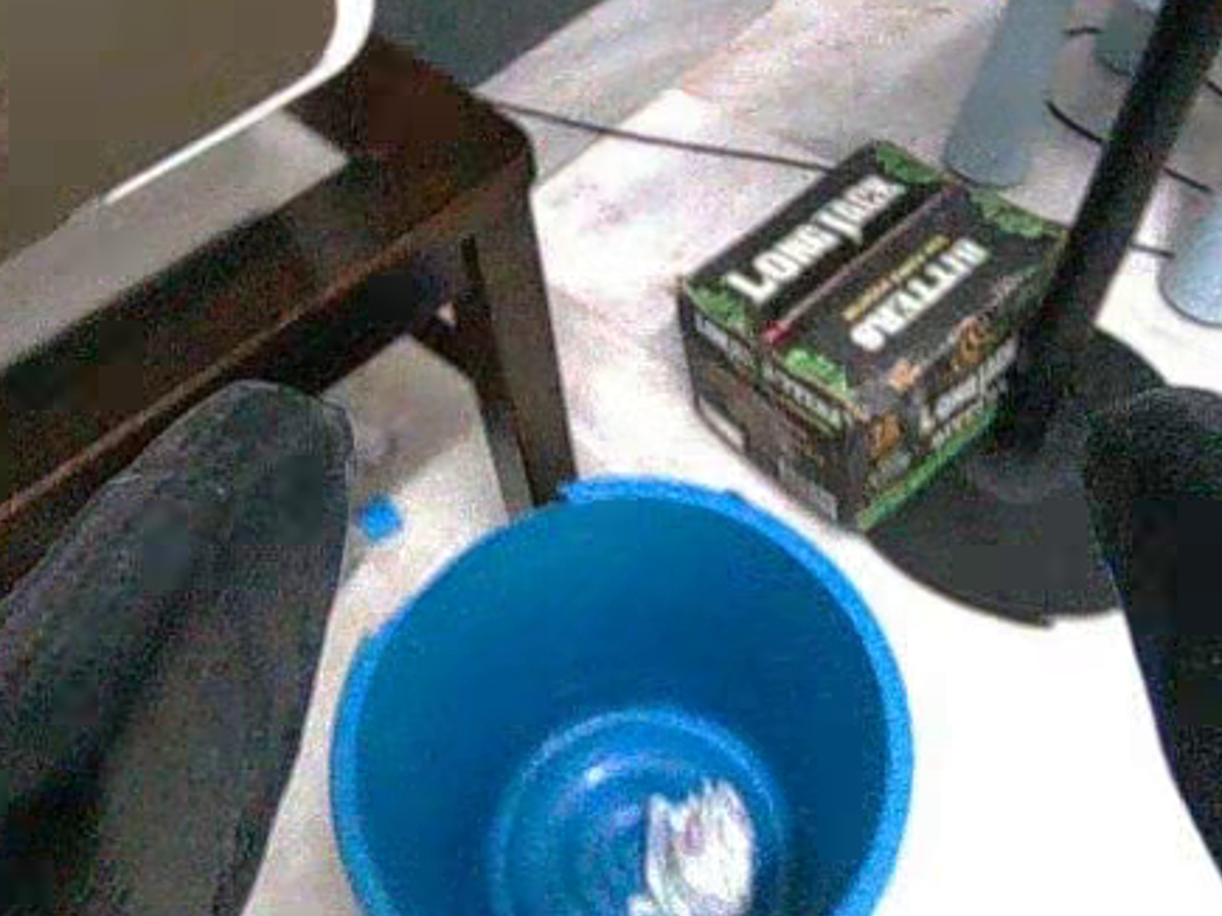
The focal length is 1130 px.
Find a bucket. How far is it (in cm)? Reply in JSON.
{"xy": [504, 841], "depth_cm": 71.1}
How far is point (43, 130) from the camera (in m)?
0.333
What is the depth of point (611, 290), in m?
1.005
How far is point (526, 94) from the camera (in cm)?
116.2
